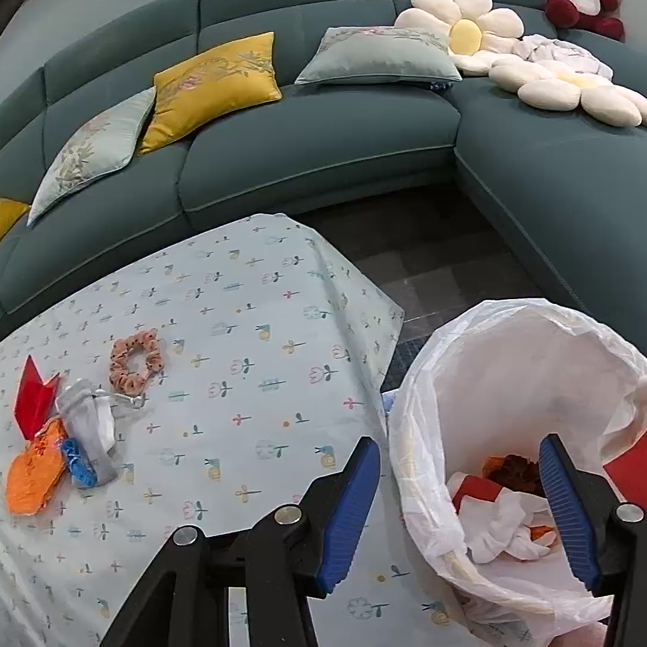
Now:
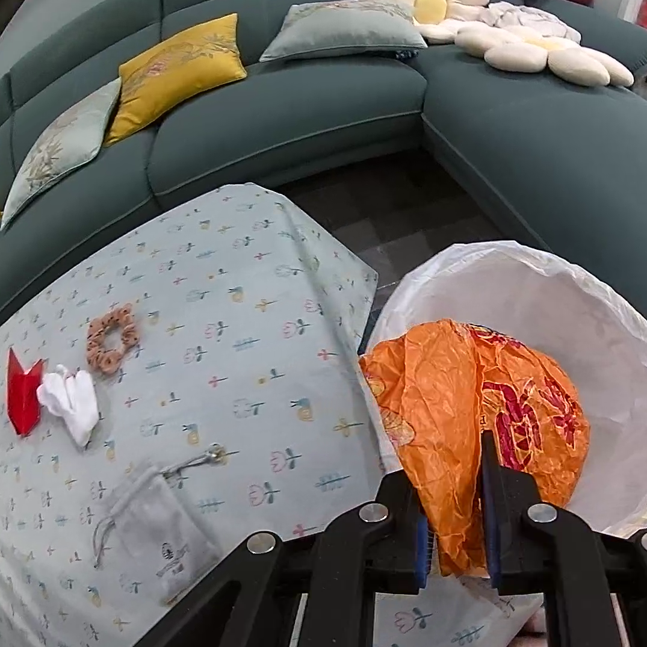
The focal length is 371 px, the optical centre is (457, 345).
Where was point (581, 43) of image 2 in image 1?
[613, 80]
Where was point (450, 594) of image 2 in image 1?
[457, 639]
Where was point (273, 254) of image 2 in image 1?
[302, 294]
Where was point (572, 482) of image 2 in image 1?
hidden
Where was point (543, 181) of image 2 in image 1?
[573, 227]
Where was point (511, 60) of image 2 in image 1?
[544, 97]
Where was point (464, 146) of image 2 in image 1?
[495, 185]
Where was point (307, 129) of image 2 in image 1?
[339, 157]
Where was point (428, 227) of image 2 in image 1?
[456, 262]
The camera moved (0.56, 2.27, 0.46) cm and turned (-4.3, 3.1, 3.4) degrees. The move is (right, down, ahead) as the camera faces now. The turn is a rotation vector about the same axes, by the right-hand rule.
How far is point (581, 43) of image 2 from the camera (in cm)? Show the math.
Same point in image 1: (613, 80)
Lens distortion: too large to triangulate
Depth: about 98.8 cm
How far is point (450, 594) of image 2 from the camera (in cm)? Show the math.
Same point in image 1: (457, 639)
Lens distortion: too large to triangulate
Depth: about 19.8 cm
